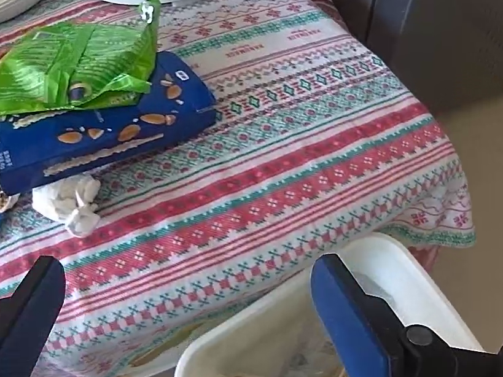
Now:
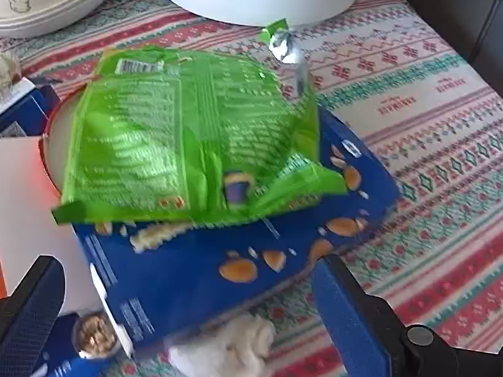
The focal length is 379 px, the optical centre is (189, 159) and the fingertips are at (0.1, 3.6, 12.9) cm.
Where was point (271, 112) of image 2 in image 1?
[115, 51]
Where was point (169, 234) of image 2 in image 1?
[36, 119]
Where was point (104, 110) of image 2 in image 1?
[15, 57]
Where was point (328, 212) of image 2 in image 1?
[144, 109]
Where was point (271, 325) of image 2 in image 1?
[96, 181]
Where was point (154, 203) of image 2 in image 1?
[28, 102]
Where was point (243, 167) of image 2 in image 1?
[83, 79]
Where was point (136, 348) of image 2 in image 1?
[0, 177]
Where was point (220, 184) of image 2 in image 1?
[66, 89]
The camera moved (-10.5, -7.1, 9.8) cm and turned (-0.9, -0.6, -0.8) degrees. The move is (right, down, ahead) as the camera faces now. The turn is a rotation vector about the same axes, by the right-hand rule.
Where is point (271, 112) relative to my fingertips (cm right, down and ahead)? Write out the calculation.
Match in image 1: (115, 51)
Lens distortion: small
Corrected for the turn = (115, 51) rotated by (0.9, 0.6, 0.8) degrees = (120, 44)
Shift in x = 120 - 271 = -151 px
Pixels from centre = 120 - 189 = -69 px
Depth = (focal length * move right - pixels from centre * move ahead) / shift = (379 * (-10.5) - (-69) * 9.8) / (-151) = (-3979.5 - (-676.2)) / (-151) = -3303.3 / (-151) = 21.9 cm
Right of the camera = (x - centre x) * depth / focal length = (271 - 189) * 21.9 / 379 = 4.7 cm
Down from the camera = (y - centre y) * depth / focal length = (112 - 159) * 21.9 / 379 = -2.7 cm
From the fingertips = (right, down, depth) - fingertips = (4.7, -2.7, 21.9) - (0.1, 3.6, 12.9) = (4.6, -6.3, 9.0) cm
Between the fingers? no
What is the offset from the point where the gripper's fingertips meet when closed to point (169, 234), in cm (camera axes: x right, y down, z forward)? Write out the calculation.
Match in image 1: (36, 119)
Lens distortion: too large to triangulate
Estimated depth ~ 17.3 cm
Right of the camera = (x - centre x) * depth / focal length = (169 - 189) * 17.3 / 379 = -0.9 cm
Down from the camera = (y - centre y) * depth / focal length = (234 - 159) * 17.3 / 379 = 3.4 cm
From the fingertips = (right, down, depth) - fingertips = (-0.9, 3.4, 17.3) - (0.1, 3.6, 12.9) = (-1.0, -0.2, 4.4) cm
Between the fingers? no
